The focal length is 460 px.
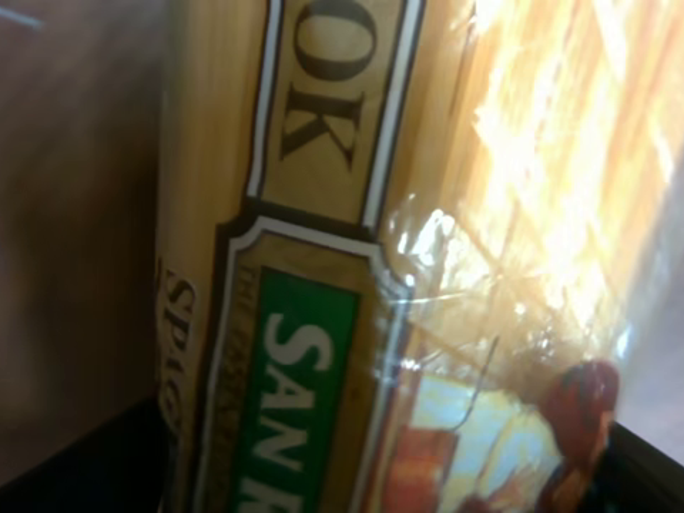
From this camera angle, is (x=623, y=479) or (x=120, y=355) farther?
(x=120, y=355)

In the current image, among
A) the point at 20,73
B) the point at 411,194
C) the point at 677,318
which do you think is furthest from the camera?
the point at 677,318

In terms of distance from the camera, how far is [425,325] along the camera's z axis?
0.06 m

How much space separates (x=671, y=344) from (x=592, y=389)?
0.214 feet

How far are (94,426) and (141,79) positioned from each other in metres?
0.07

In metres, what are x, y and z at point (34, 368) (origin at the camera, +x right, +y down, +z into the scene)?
(-0.059, 0.021, 0.090)

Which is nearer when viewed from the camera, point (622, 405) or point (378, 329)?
point (378, 329)

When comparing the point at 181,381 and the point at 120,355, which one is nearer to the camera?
the point at 181,381

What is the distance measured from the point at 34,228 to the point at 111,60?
0.105ft

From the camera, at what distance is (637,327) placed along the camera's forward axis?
10.6 centimetres

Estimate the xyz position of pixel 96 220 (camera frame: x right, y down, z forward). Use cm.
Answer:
(-4.3, -0.6, 8.2)

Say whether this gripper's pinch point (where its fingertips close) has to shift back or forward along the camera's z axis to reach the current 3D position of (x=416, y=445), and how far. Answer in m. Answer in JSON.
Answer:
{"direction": "back", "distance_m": 0.037}

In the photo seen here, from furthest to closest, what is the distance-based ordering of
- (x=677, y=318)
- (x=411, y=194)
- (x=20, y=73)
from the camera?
(x=677, y=318), (x=20, y=73), (x=411, y=194)

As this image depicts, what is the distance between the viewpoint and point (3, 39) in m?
0.07

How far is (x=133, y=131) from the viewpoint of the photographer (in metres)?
0.08

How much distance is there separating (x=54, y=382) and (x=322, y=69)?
82mm

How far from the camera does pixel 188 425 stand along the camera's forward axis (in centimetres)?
6.4

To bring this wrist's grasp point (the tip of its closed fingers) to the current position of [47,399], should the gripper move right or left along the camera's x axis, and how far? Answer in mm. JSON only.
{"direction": "left", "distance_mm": 60}

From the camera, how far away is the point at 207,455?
6.3cm

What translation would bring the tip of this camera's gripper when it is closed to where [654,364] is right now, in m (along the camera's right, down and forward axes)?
(0.075, -0.008, 0.016)

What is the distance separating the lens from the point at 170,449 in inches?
2.72

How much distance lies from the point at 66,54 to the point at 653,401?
0.480ft

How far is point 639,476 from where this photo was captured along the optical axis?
2.33 inches

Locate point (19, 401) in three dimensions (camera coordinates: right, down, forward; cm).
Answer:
(-6.3, 2.8, 9.1)

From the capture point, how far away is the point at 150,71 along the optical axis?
75 millimetres

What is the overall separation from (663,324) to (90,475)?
12.1 cm

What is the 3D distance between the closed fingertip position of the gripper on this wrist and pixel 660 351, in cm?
7.8
